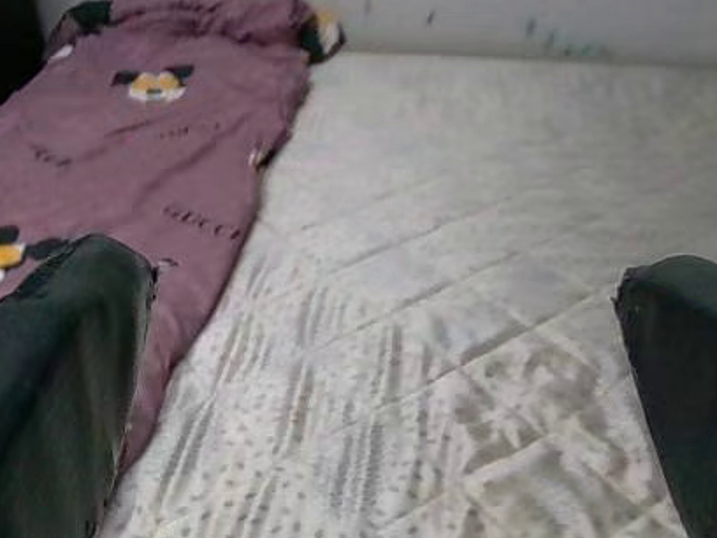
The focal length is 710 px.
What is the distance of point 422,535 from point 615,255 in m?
0.44

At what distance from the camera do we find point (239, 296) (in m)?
0.75

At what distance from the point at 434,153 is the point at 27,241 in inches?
21.74

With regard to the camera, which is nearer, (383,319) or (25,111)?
(383,319)

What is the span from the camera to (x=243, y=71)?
1.19m

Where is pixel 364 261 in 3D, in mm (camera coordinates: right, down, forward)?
(6, -8, 806)

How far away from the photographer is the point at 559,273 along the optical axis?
0.79 meters

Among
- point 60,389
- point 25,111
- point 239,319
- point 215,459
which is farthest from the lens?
point 25,111

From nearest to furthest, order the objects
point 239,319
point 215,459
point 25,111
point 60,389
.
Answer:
point 60,389 → point 215,459 → point 239,319 → point 25,111

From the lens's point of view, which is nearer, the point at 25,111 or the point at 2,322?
the point at 2,322

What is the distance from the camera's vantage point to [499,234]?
85.2 centimetres

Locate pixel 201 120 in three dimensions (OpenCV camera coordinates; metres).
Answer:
(-0.235, -0.220, 1.050)

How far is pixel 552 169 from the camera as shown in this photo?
98.7 cm

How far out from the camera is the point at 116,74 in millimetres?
1180

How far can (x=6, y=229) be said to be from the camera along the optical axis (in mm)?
820

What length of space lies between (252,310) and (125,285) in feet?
2.14

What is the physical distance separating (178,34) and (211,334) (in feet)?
2.69

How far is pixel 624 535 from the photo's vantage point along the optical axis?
0.53 meters

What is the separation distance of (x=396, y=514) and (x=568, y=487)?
13.5 centimetres

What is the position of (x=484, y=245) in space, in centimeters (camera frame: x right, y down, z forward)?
(14.4, -2.7, 83.4)

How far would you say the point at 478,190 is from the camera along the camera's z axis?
940mm

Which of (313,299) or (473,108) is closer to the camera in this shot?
(313,299)

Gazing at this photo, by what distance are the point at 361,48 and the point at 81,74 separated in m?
0.54
